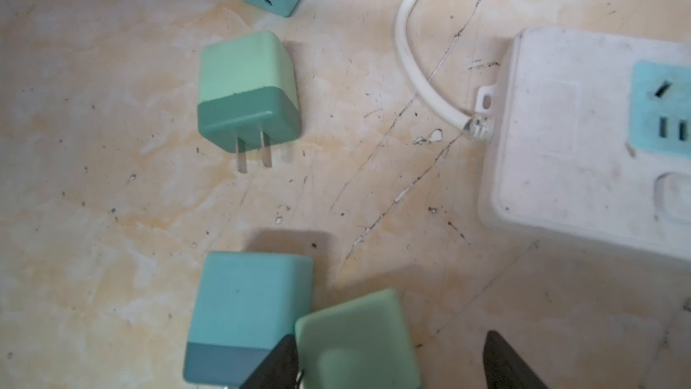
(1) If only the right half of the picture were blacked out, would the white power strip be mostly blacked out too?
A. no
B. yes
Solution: B. yes
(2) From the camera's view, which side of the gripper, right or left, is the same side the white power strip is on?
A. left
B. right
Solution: B. right
